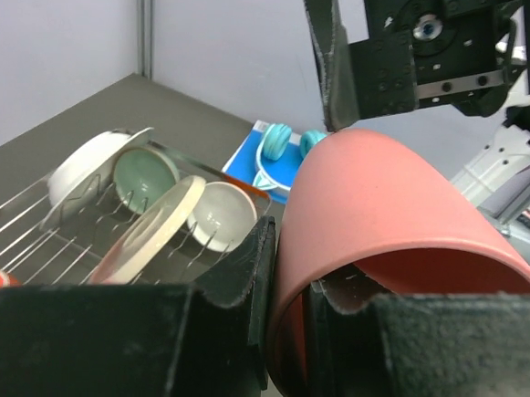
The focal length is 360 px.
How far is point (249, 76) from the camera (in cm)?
90.7
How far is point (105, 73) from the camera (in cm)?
86.4
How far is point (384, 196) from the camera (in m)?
0.101
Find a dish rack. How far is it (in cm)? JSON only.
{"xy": [64, 255], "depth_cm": 54.8}
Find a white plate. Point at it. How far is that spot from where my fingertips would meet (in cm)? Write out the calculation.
Where the fingertips would meet: at (287, 224), depth ≈ 14.9 cm
White plate: at (77, 201), depth ≈ 54.7 cm
Forward = object depth - fingertip depth = 54.7 - 14.9 = 39.8 cm
Right of the fingertips ≈ -32.1 cm
Down from the fingertips ≈ 1.6 cm
Total distance = √(forward² + right² + down²) = √(39.8² + (-32.1)² + 1.6²) = 51.2 cm
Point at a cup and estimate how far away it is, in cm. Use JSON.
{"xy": [369, 205], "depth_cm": 9.8}
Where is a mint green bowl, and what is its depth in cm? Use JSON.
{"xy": [145, 173], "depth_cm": 60.0}
